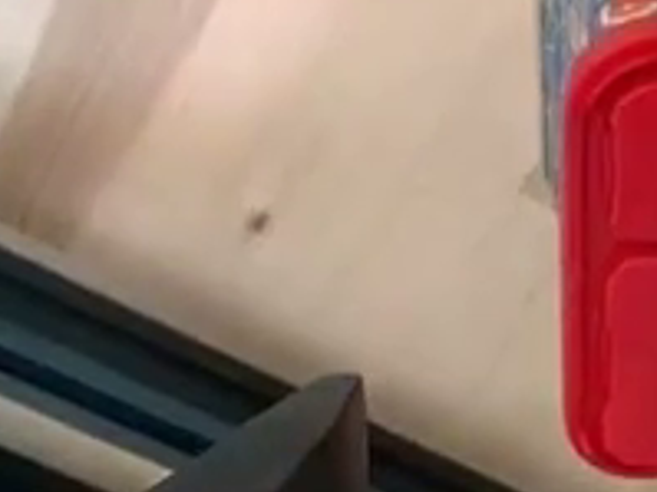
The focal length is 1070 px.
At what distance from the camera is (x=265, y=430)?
9.0cm

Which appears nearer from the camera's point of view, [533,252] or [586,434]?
[586,434]

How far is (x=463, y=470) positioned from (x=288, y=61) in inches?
4.20

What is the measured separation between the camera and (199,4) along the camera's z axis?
0.665ft

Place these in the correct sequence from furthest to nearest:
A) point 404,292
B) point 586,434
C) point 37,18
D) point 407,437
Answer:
point 407,437
point 404,292
point 37,18
point 586,434

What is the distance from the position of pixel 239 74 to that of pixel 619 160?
0.348 feet

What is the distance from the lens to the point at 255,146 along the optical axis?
21.7 cm

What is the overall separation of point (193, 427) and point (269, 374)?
23mm

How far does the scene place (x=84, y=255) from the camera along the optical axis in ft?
0.775

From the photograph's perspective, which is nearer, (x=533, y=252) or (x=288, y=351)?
(x=533, y=252)

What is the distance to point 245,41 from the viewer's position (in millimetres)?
205

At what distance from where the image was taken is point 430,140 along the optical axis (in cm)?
21.1

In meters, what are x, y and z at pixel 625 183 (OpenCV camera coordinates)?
(0.034, -0.007, 0.120)

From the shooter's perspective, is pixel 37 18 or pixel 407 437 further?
pixel 407 437

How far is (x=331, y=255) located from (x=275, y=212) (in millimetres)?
15

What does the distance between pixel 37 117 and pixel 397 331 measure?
0.284 ft

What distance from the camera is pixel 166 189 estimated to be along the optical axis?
225 mm

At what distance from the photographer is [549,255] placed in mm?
222

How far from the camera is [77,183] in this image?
0.227 meters

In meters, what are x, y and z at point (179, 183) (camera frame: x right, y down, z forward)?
(-0.029, -0.013, 0.224)

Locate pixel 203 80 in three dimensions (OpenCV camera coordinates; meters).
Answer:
(-0.023, -0.032, 0.211)

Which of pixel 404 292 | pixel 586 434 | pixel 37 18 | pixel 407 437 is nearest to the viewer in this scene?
pixel 586 434

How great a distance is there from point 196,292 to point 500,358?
2.69 inches
